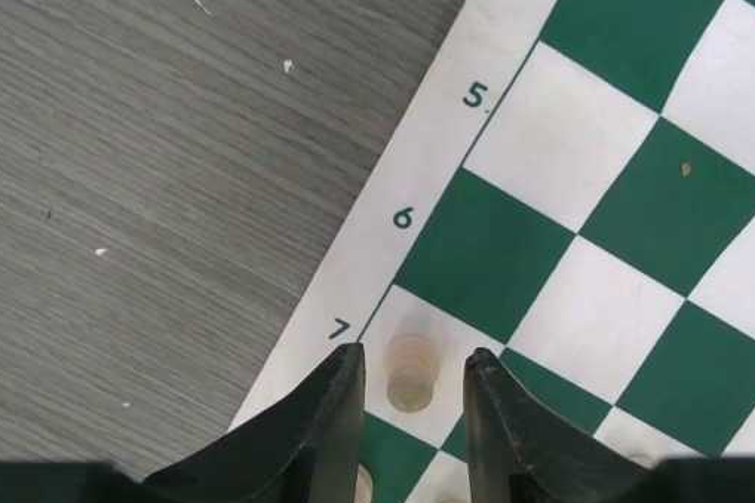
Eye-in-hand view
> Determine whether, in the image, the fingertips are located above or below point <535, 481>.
above
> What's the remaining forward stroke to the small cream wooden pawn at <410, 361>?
1.5 cm
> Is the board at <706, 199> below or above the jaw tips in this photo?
above
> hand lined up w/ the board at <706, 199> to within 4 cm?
nope
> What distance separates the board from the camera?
17.3 cm
